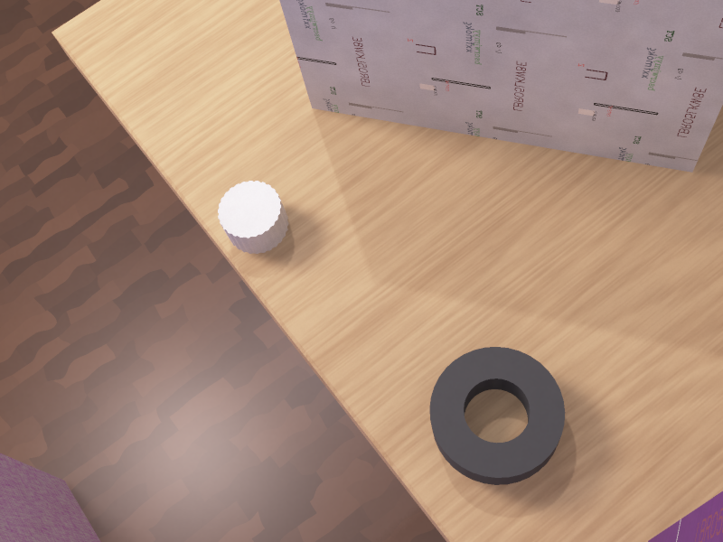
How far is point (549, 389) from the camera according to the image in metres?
0.423

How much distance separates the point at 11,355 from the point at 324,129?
2.752 feet

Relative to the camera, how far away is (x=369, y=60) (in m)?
0.468

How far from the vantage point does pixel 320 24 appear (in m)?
0.451

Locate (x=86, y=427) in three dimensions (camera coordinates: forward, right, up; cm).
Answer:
(113.8, -36.2, -20.6)

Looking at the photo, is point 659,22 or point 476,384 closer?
point 659,22

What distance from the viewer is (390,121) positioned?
0.518 metres

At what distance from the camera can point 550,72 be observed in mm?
435

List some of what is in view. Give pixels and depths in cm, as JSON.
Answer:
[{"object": "cap", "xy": [253, 217], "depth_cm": 48.0}]

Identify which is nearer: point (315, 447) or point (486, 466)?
point (486, 466)

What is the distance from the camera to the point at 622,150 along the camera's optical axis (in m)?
0.480

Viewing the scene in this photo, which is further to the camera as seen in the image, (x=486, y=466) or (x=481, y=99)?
(x=481, y=99)

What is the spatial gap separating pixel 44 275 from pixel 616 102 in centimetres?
99.1

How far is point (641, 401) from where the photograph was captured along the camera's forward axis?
0.434 metres

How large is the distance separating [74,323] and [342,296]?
32.44 inches

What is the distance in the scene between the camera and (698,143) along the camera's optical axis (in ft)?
1.494

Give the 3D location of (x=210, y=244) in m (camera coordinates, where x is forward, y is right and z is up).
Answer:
(1.227, -0.214, 0.038)

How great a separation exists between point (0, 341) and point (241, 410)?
36.6 centimetres
